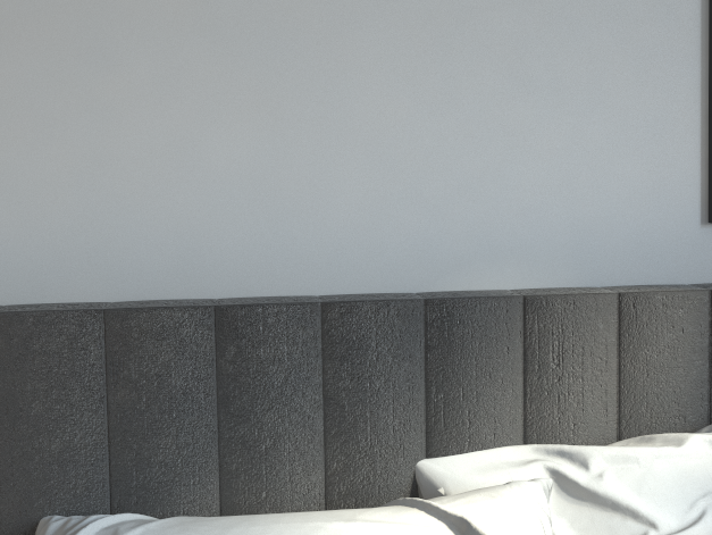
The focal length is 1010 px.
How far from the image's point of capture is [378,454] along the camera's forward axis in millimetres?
1662

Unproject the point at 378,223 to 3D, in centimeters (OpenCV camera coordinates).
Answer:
(4, -8, 180)

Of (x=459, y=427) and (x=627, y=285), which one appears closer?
(x=459, y=427)

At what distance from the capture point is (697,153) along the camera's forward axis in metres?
1.85

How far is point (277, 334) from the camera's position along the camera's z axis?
1632mm

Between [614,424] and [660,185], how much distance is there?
18.2 inches

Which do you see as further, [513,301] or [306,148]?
[306,148]

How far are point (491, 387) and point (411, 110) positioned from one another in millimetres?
510

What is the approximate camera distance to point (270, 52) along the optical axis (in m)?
1.76

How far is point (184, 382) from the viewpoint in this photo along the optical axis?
1623mm

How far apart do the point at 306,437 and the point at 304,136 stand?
1.71ft

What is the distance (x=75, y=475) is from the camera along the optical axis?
63.7 inches

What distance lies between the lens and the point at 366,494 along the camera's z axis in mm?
1666

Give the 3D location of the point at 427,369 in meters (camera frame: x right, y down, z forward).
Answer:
(0.12, 0.17, 1.67)

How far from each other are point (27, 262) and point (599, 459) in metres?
1.00

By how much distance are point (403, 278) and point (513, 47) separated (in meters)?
0.47

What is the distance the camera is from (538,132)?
1.82m

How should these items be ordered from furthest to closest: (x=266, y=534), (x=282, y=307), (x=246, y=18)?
(x=246, y=18) → (x=282, y=307) → (x=266, y=534)

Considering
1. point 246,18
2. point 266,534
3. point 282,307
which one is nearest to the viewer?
point 266,534

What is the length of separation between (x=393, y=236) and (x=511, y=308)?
266mm

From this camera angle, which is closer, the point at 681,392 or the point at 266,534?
the point at 266,534

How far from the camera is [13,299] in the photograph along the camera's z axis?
175 centimetres

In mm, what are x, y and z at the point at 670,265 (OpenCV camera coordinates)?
(594, -4, 1862)
